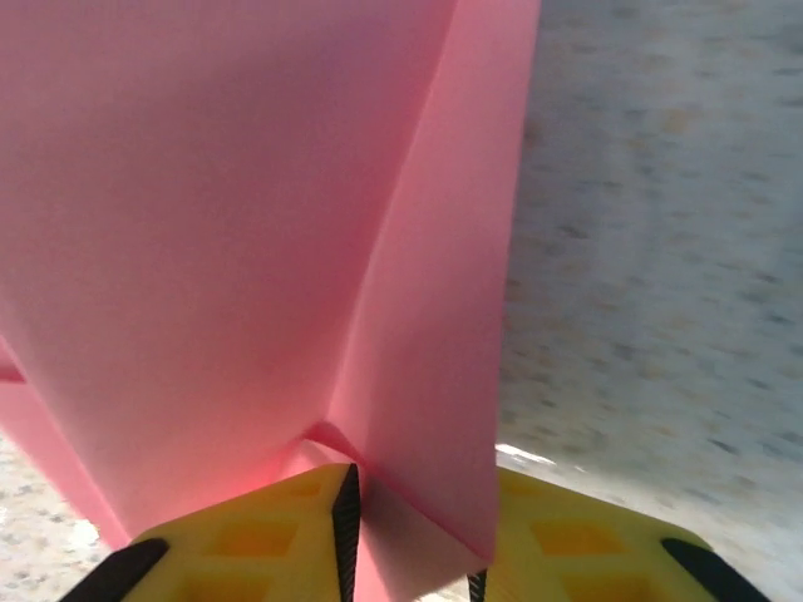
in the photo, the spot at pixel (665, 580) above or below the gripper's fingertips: below
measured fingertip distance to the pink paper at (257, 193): 2.4in
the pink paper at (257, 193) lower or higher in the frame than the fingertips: higher
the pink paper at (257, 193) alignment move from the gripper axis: left by 1.0in, up by 2.1in
